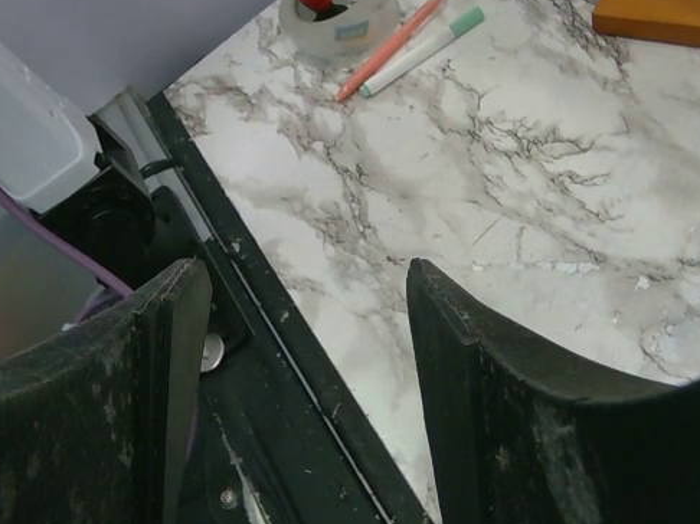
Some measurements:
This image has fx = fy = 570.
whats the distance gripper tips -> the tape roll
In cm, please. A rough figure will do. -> It's 39 cm.
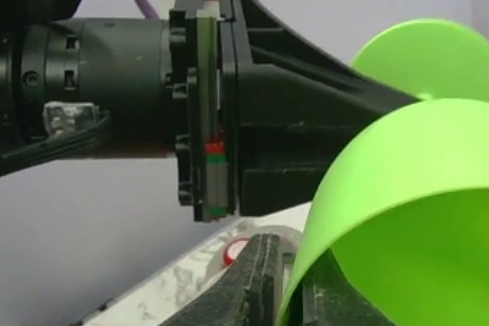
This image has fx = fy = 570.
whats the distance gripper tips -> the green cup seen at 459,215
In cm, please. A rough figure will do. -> It's 5 cm.
